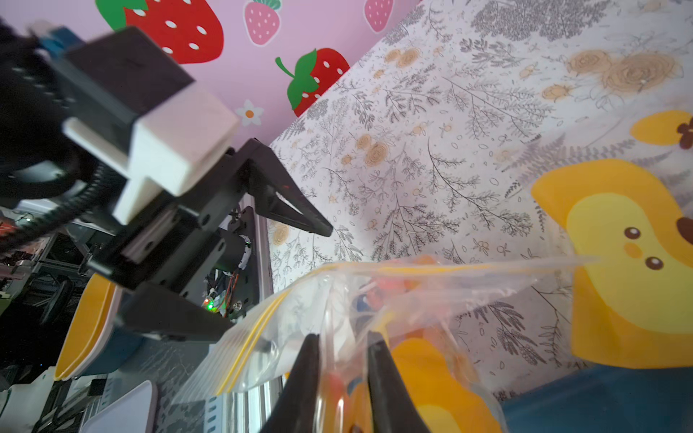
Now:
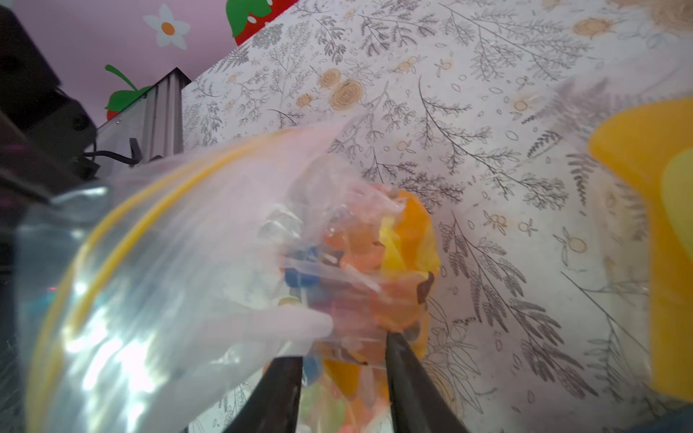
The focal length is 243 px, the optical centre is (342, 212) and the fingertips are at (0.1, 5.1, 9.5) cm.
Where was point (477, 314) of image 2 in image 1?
[467, 311]
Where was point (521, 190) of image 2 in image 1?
[499, 222]
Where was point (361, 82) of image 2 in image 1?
[386, 144]
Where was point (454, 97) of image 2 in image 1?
[453, 153]
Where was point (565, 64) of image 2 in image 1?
[535, 123]
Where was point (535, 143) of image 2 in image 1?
[511, 187]
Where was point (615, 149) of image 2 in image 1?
[546, 195]
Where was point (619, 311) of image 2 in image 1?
[563, 306]
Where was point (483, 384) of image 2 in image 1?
[471, 358]
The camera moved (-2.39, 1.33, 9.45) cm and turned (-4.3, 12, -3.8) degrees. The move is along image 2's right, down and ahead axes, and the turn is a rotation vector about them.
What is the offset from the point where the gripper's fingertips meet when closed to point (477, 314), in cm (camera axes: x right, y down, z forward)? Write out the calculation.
In image 1: (467, 311)
Lens distortion: small
Without the rotation = (467, 311) rotated by (4.3, -12, 3.8) degrees = (400, 289)
Parallax in x = 400 − 477 = -77 px
Pixels from centre = 400 − 342 = 58 px
Depth = (focal length × move right − pixels from centre × move ahead) ÷ parallax = (243 × (-2.39) − 58 × 9.45) ÷ (-77) = (-580.77 − 548.1) ÷ (-77) = -1128.87 ÷ (-77) = 14.7 cm
Right of the camera ≈ 8.2 cm
Down from the camera ≈ 5.8 cm
Offset = (right, down, depth) − fingertips = (8.2, 5.8, 14.7) − (0.1, 5.1, 9.5) = (8.1, 0.7, 5.2) cm
Between the fingers? no
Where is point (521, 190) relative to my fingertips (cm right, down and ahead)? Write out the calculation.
In image 1: (499, 222)
Lens distortion: small
Without the rotation = (499, 222) rotated by (4.3, -12, 3.8) degrees = (434, 211)
Parallax in x = 434 − 521 = -87 px
Pixels from centre = 434 − 342 = 92 px
Depth = (focal length × move right − pixels from centre × move ahead) ÷ parallax = (243 × (-2.39) − 92 × 9.45) ÷ (-87) = (-580.77 − 869.4) ÷ (-87) = -1450.17 ÷ (-87) = 16.7 cm
Right of the camera = (x − centre x) × depth ÷ focal length = (521 − 342) × 16.7 ÷ 243 = 12.3 cm
Down from the camera = (y − centre y) × depth ÷ focal length = (190 − 212) × 16.7 ÷ 243 = -1.5 cm
Offset = (right, down, depth) − fingertips = (12.3, -1.5, 16.7) − (0.1, 5.1, 9.5) = (12.2, -6.6, 7.2) cm
Between the fingers? no
